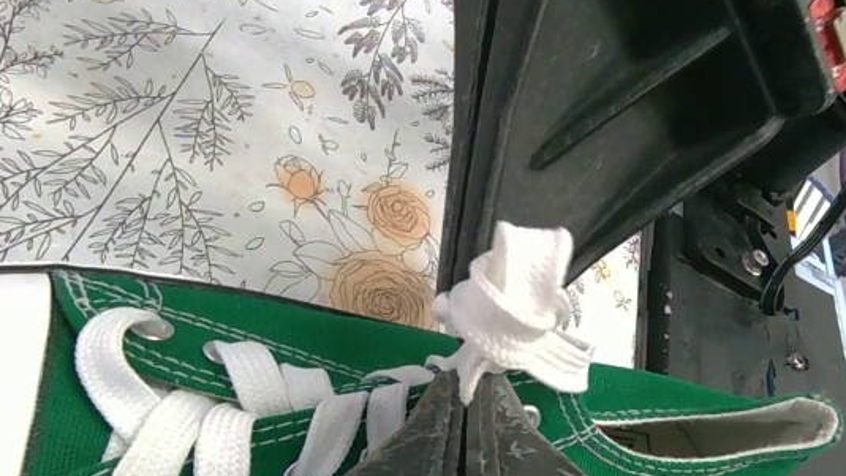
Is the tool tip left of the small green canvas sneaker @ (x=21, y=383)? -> No
